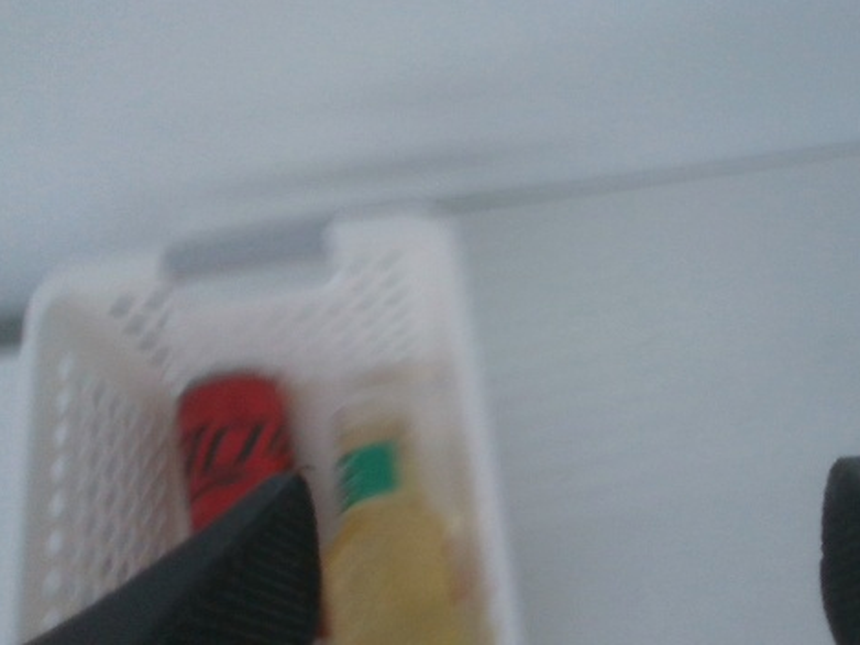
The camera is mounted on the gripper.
1. Say whether the bottle at (395, 607) is left of the gripper.
Yes.
2. Give the distance from the end effector fingertips to the red can at (231, 409). Tell me briefly.
roughly 35.9 cm
3. Tell me how much farther the gripper must advance to line up with the bottle at (395, 607). Answer in a sentence.
It's 20.2 cm.
